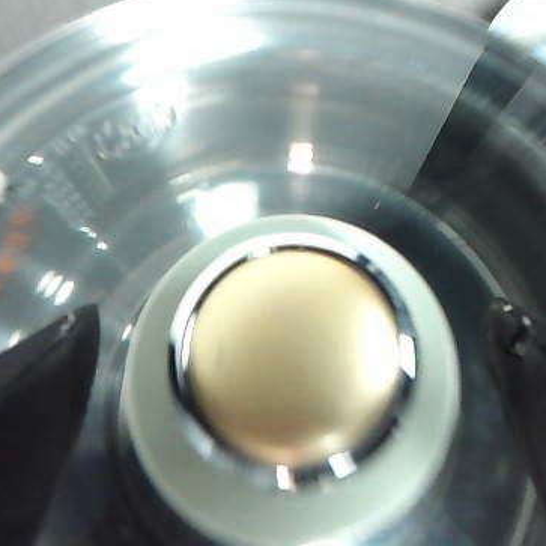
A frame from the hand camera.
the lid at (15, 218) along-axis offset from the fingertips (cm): 7.7
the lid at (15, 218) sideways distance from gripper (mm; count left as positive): 85
